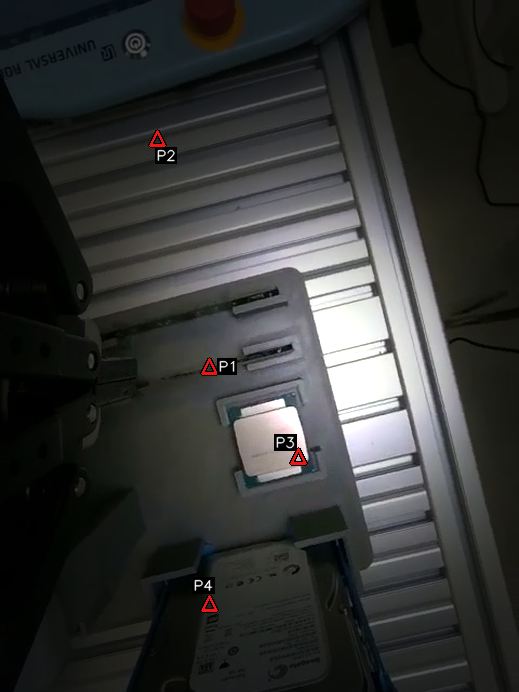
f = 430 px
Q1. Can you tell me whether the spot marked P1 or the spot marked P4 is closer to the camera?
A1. The spot marked P4

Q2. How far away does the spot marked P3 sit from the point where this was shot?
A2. 269 mm

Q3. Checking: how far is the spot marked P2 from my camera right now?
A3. 292 mm

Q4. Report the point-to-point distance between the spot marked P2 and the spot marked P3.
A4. 234 mm

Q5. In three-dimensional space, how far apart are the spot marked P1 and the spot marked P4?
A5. 137 mm

